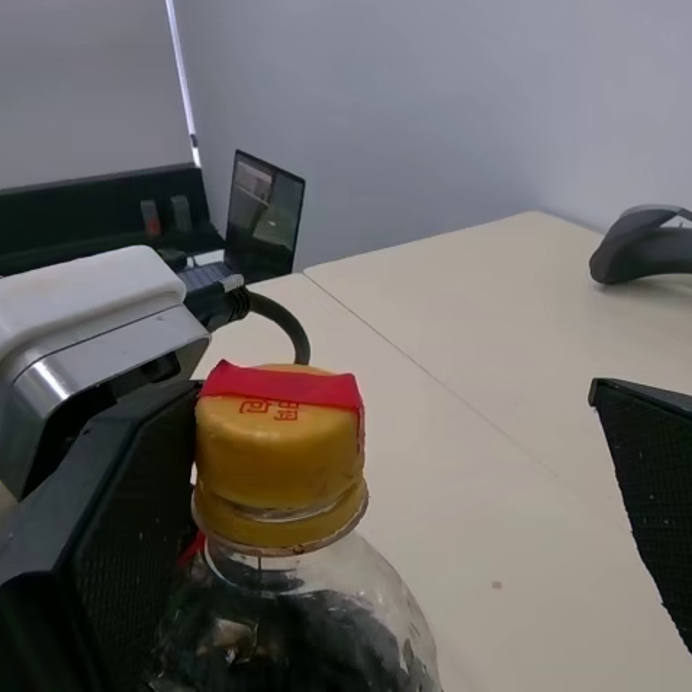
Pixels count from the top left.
Measured across, the cap at column 280, row 485 comes to 0.027 m.
The estimated depth of the cap at column 280, row 485 from the camera is 0.087 m.
